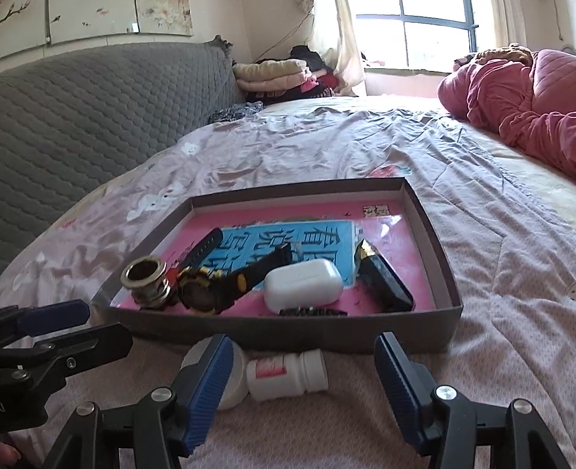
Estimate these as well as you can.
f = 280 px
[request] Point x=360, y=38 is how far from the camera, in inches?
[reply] ~106.2 inches.
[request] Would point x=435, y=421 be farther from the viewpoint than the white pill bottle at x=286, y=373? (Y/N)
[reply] N.
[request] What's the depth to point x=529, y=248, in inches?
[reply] ~8.3 inches.
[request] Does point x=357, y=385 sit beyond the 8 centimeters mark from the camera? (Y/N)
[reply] Y.
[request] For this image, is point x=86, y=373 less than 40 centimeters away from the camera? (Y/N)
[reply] Y.
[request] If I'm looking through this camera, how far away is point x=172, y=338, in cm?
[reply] ~19.6 centimeters.
